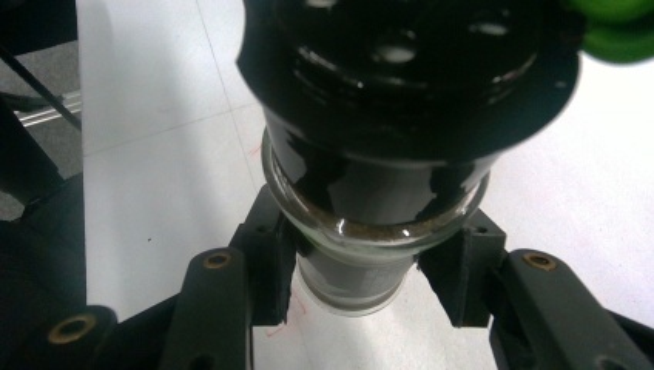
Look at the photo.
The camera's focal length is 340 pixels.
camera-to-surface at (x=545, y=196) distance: 0.20 m
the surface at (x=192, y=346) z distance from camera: 0.05 m
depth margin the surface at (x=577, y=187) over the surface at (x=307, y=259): 0.11 m
